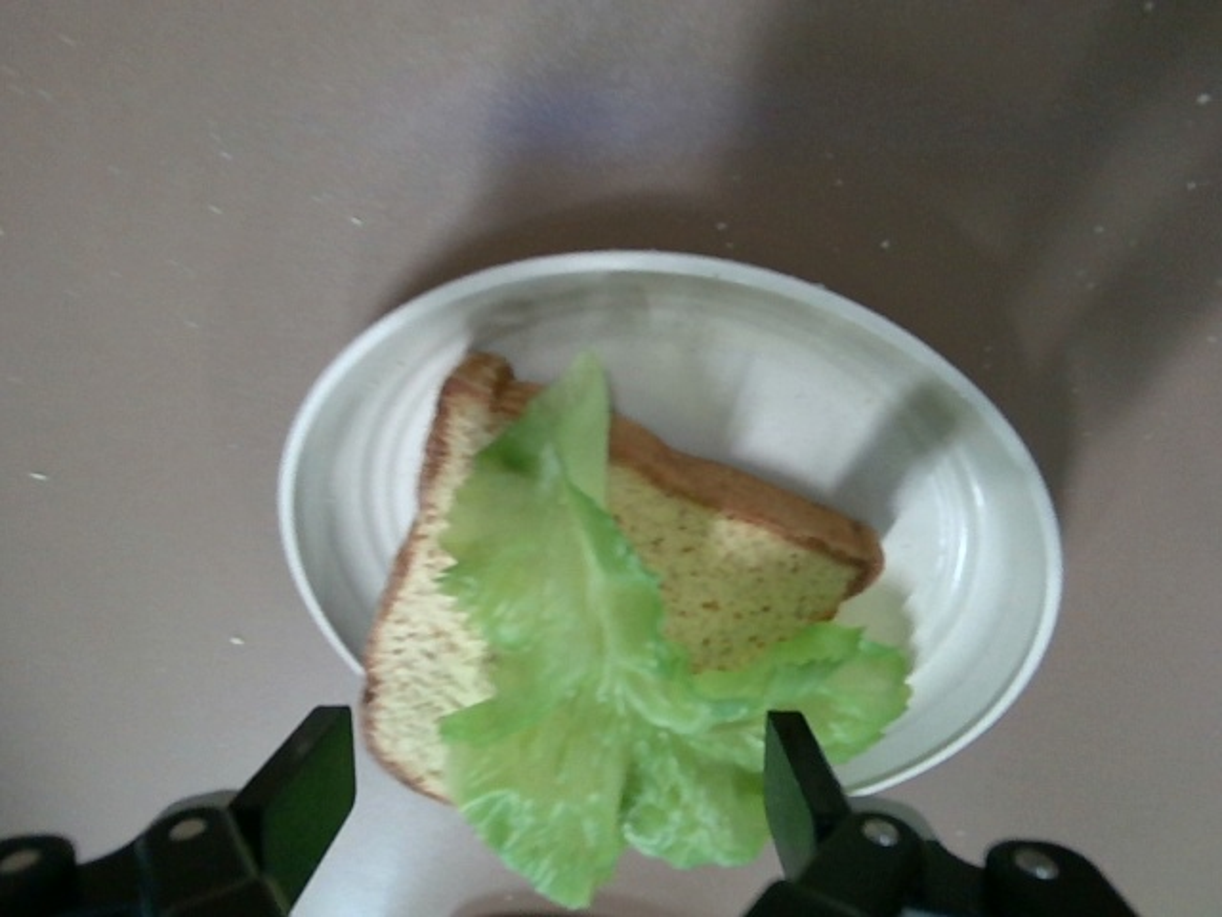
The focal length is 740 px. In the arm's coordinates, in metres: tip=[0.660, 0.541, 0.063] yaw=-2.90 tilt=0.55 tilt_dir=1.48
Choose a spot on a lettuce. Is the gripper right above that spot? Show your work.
Lettuce: pixel (571, 650)
Where the gripper would land: (587, 655)
Error right in the image ≈ -0.004 m
Error up in the image ≈ 0.001 m
Image right, in the arm's axes = (cos(yaw), sin(yaw)) = (cos(-2.90), sin(-2.90)) = (-0.971, -0.239)
Image up, in the arm's axes = (-sin(yaw), cos(yaw)) = (0.239, -0.971)
Move = error right × image right + error up × image up = -0.004 × (-0.971, -0.239) + 0.001 × (0.239, -0.971) = (0.004, 0.000) m
Target = tip + move = (0.660, 0.541) + (0.004, 0.000) = (0.664, 0.541) m
Distance to move = √(0.004² + 0.000²) = 0.004 m
Lined up (within 0.02 m)? 0.004 < 0.02, so yes
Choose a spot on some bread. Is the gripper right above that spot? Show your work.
Bread: pixel (743, 564)
Where the gripper would land: (587, 655)
Error right in the image ≈ 0.036 m
Error up in the image ≈ 0.016 m
Image right, in the arm's axes = (cos(yaw), sin(yaw)) = (cos(-2.90), sin(-2.90)) = (-0.971, -0.239)
Image up, in the arm's axes = (-sin(yaw), cos(yaw)) = (0.239, -0.971)
Move = error right × image right + error up × image up = 0.036 × (-0.971, -0.239) + 0.016 × (0.239, -0.971) = (-0.031, -0.024) m
Target = tip + move = (0.660, 0.541) + (-0.031, -0.024) = (0.629, 0.517) m
Distance to move = √((-0.031)² + (-0.024)²) = 0.039 m
Lined up (within 0.02 m)? 0.039 ≥ 0.02, so no
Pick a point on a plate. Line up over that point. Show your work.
Plate: pixel (915, 438)
Where the gripper would land: (587, 655)
Error right in the image ≈ 0.072 m
Error up in the image ≈ 0.048 m
Image right, in the arm's axes = (cos(yaw), sin(yaw)) = (cos(-2.90), sin(-2.90)) = (-0.971, -0.239)
Image up, in the arm's axes = (-sin(yaw), cos(yaw)) = (0.239, -0.971)
Move = error right × image right + error up × image up = 0.072 × (-0.971, -0.239) + 0.048 × (0.239, -0.971) = (-0.058, -0.064) m
Target = tip + move = (0.660, 0.541) + (-0.058, -0.064) = (0.602, 0.477) m
Distance to move = √((-0.058)² + (-0.064)²) = 0.086 m
Lined up already (within 0.02 m)? 0.086 ≥ 0.02, so no
